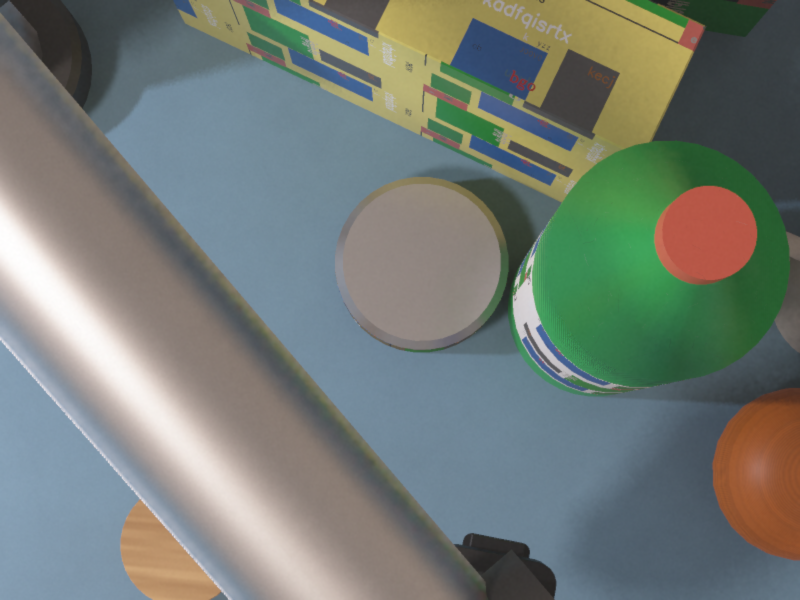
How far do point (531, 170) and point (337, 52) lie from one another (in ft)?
0.383

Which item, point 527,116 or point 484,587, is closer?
point 484,587

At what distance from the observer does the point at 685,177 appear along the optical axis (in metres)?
0.559

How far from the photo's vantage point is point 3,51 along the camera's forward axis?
1.271 feet

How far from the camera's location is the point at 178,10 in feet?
2.665

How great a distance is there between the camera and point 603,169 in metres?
0.590

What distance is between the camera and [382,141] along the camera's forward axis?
833mm

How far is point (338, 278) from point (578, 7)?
0.659 feet

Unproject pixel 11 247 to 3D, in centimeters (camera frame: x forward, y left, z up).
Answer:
(38.0, 9.1, 1.2)

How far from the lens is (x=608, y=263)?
1.842 feet

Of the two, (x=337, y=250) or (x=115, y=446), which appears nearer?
(x=115, y=446)

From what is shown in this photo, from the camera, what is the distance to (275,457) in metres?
0.391

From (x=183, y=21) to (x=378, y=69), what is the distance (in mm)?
157

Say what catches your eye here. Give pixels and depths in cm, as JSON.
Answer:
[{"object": "bottle", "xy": [650, 272], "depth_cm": 54.3}]

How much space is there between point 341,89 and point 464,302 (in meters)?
0.124

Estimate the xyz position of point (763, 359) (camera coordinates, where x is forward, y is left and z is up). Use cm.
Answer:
(82.3, -18.4, -3.0)

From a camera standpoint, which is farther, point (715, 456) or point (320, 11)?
point (715, 456)

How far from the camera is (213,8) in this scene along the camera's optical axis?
2.515ft
